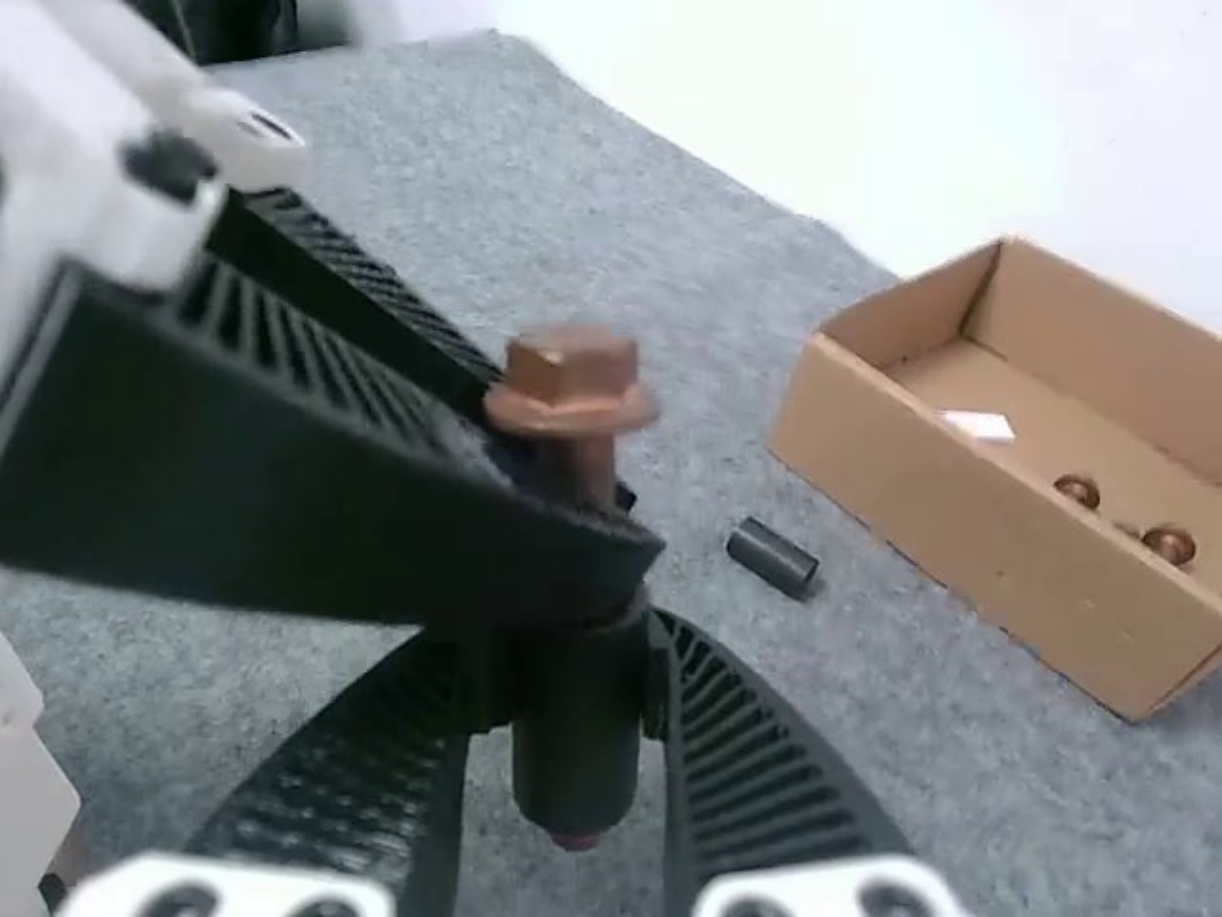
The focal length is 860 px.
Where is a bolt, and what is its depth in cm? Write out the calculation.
Pixel: (569, 392)
Endpoints: (508, 368), (631, 430)
Size in the image = sqrt((631 - 508)**2 + (430 - 368)**2) = 138 px
True size ~ 1.8 cm
Distance = focal length * true size / size in the image = 860 * 1.8 / 138 = 11.2 cm
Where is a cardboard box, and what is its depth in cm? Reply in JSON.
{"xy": [1104, 383], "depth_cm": 46.2}
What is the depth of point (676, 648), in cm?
11.8
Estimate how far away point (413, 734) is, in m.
0.09
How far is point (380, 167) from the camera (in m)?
0.56
